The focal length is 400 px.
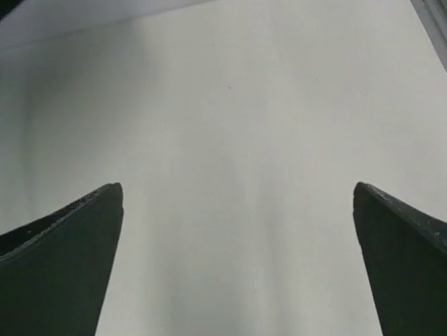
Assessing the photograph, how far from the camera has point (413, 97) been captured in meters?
0.55

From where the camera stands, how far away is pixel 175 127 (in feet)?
2.01

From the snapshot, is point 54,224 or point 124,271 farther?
point 124,271

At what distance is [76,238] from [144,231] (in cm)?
43.9

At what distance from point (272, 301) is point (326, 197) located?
14.5cm

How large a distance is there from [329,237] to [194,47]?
0.40 metres

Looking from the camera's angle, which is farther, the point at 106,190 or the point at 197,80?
the point at 197,80

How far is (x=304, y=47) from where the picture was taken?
634 mm

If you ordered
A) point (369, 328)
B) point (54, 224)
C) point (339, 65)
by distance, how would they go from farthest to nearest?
point (339, 65), point (369, 328), point (54, 224)

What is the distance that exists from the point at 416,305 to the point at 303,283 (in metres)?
0.38

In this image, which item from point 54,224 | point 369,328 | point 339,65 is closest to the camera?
point 54,224

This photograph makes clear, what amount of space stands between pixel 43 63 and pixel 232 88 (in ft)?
1.25

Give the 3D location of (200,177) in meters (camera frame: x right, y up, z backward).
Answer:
(-0.034, -0.011, -0.561)

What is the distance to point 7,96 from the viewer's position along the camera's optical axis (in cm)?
72.1

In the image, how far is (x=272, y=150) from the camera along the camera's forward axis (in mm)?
556

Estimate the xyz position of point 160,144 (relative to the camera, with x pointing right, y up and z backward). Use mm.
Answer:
(-98, 37, -602)

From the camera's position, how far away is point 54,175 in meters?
0.61

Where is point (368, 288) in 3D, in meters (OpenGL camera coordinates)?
(0.163, -0.134, -0.445)

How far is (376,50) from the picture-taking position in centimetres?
60.0

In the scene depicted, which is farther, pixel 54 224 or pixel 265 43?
pixel 265 43

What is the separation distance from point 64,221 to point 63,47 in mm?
746

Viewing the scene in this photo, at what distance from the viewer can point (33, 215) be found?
56.4cm

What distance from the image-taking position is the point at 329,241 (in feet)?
1.57
